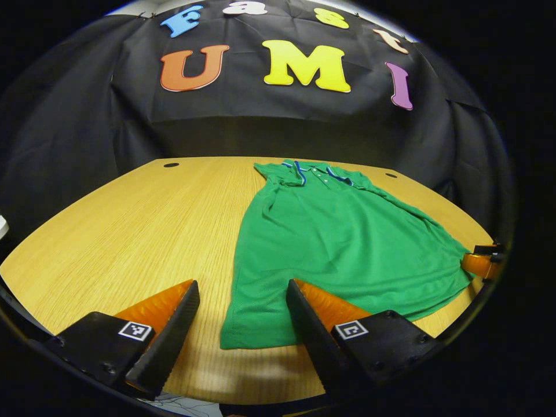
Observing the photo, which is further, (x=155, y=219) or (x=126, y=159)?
(x=126, y=159)

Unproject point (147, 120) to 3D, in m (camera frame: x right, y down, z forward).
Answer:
(-0.495, -0.411, 0.519)

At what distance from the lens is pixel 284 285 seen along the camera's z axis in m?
0.161

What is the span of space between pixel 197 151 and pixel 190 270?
23.70 inches

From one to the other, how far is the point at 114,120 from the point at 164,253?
80.8cm

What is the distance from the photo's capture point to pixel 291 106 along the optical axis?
568mm

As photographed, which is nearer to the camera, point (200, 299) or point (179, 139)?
point (200, 299)

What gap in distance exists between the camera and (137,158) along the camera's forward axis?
1.956ft

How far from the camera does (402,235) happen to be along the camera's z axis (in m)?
0.252

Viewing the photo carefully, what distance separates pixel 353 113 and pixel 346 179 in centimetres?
38.0

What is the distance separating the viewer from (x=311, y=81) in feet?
1.744

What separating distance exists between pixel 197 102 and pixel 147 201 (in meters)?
0.501

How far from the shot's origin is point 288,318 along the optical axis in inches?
5.06

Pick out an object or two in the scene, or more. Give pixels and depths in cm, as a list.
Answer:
- green polo shirt (334, 243): 22.8 cm
- table (137, 231): 20.1 cm

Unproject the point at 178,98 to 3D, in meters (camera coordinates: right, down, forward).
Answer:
(-0.352, -0.488, 0.508)

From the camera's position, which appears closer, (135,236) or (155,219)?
(135,236)

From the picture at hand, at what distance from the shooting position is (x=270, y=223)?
25.4 centimetres

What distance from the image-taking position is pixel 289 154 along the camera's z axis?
2.192 feet
